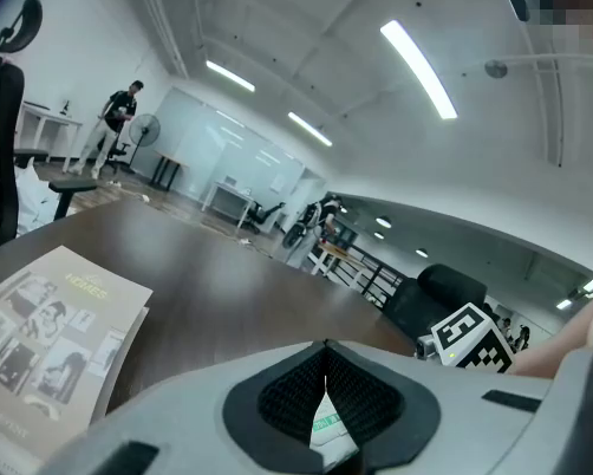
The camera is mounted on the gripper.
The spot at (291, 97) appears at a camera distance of 13.1 ft.
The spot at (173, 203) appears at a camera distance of 10.5 ft.
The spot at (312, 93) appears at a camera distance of 11.9 ft.
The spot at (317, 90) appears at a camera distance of 11.4 ft.
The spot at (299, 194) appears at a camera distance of 17.1 ft.
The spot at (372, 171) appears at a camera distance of 13.2 ft.
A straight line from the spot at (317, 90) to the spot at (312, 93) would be 0.7 ft long.
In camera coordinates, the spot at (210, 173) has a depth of 14.2 ft.
